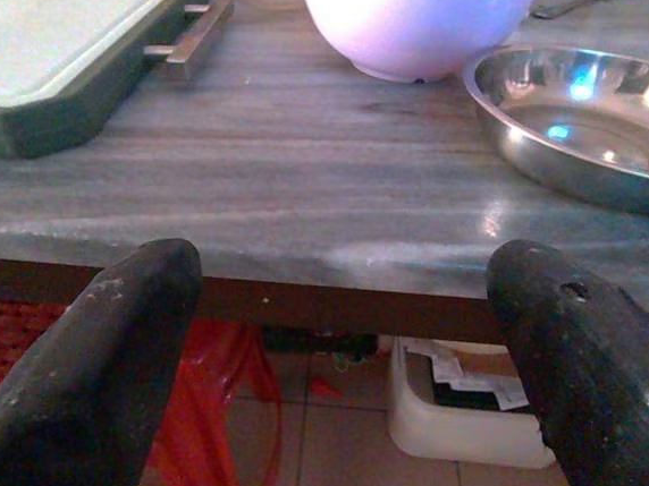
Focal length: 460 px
(1) Please report the distance between the lens and point 357,298. [centimeters] Leave out the unit.
Solution: 17.7
(2) i need the depth for point 158,330
[centimeters] Leave out the unit.
Solution: 7.7
(3) distance camera point 607,188
[centimeters] Leave out the unit.
Solution: 17.7
(4) Less than 10 cm between the lens and point 513,145?
Solution: Nope
(5) Tell me whether point 599,114 is closer to the camera than point 226,271.
Solution: Nope
(6) Find the distance between point 357,298 and point 599,114. [centimeters] Leave out the unit.
Solution: 17.6
(7) Find the distance between point 36,71 and the camera. [centimeters] Leave out the unit.
Solution: 21.7
